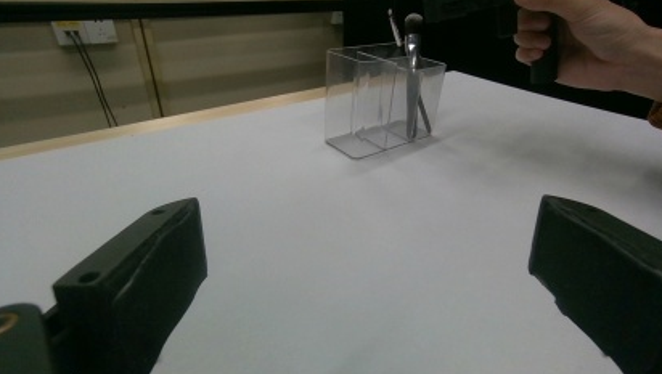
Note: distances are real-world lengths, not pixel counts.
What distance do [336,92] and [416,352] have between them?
0.837 ft

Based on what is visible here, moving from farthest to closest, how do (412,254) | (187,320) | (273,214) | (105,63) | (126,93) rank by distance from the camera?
(126,93) → (105,63) → (273,214) → (412,254) → (187,320)

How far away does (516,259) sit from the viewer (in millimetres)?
250

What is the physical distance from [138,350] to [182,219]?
0.028 meters

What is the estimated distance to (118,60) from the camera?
4.225 feet

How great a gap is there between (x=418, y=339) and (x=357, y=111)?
0.723 ft

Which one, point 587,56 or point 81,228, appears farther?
point 587,56

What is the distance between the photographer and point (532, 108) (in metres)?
0.527

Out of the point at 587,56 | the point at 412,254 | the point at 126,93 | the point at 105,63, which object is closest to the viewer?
the point at 412,254

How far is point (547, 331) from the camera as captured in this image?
0.200m

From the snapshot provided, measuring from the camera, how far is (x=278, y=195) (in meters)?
0.307

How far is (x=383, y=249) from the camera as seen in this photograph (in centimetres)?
25.3

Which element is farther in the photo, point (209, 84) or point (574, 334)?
point (209, 84)

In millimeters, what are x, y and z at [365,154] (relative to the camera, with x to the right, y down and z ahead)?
(37, -34, 371)

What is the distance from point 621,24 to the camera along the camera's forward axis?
0.945 feet

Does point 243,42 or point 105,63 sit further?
point 243,42

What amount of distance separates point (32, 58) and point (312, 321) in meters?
1.420

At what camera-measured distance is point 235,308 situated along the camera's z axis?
0.671 feet

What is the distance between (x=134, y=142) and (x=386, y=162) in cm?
27.3

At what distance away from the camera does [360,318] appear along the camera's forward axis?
0.203 meters

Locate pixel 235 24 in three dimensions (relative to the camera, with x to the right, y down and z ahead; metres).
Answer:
(-0.410, -0.696, 1.495)

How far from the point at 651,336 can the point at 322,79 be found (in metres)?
1.913

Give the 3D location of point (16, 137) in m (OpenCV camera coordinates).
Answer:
(-1.078, -0.171, 1.195)
